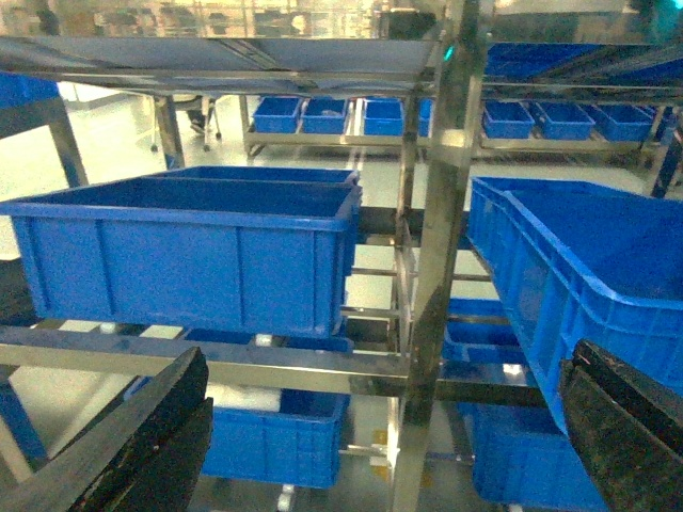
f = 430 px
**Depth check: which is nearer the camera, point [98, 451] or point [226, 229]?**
point [98, 451]

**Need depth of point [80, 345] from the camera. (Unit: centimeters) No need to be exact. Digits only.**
59

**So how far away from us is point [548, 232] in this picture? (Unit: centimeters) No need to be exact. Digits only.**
52

